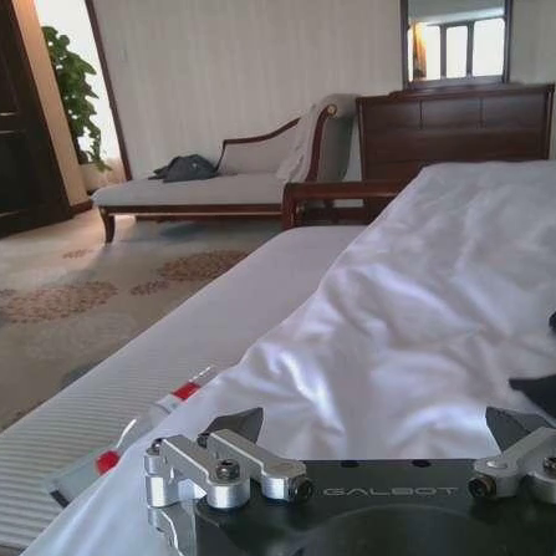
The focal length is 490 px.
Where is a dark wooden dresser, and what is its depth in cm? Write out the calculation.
Position in the image: (412, 129)
Edges: (361, 138), (550, 125)
Apparent size = √((550 − 361)² + (138 − 125)²) = 189 px
Physical size ≈ 113.3 cm
Depth = focal length × physical size ÷ apparent size = 490 × 113.3 ÷ 189 = 293.7 cm
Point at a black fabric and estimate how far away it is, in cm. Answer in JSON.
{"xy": [193, 167], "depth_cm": 364.4}
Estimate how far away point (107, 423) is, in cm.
70.6
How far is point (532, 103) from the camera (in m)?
2.81
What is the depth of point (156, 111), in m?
3.86
